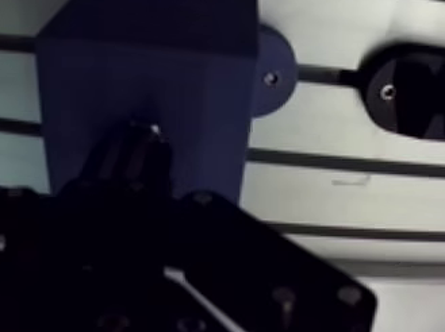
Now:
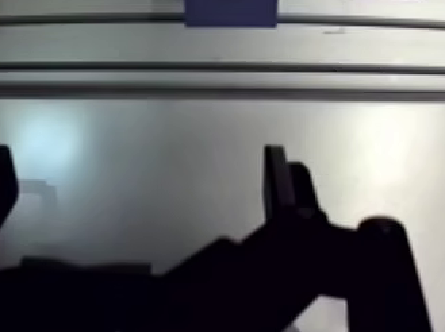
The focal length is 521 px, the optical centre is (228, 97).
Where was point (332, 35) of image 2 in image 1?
[346, 188]
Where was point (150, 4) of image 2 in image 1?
[28, 108]
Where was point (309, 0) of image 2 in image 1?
[313, 129]
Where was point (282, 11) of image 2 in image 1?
[258, 146]
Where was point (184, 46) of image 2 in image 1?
hidden
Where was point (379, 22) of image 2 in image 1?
[432, 169]
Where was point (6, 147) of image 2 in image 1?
moved
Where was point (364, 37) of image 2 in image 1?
[402, 192]
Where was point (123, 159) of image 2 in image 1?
hidden
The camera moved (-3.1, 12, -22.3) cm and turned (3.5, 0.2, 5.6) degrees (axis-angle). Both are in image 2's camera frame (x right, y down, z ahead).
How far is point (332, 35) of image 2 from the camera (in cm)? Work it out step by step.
In image 1: (346, 188)
Lens distortion: small
With the camera's turn undone = (346, 188) rotated by (-3.5, -0.2, -5.6) degrees = (355, 209)
Parallax in y = 209 - 35 = 174 px
Pixels from centre = 209 - 97 = 112 px
Depth = (focal length * move down - pixels from centre * move ahead) / parallax = (521 * 12 - 112 * (-22.3)) / 174 = (6252 - (-2497.6)) / 174 = 8749.6 / 174 = 50.3 cm
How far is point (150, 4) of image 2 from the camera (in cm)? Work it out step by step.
In image 1: (28, 108)
Lens distortion: too large to triangulate
Depth by eye ~ 48.1 cm
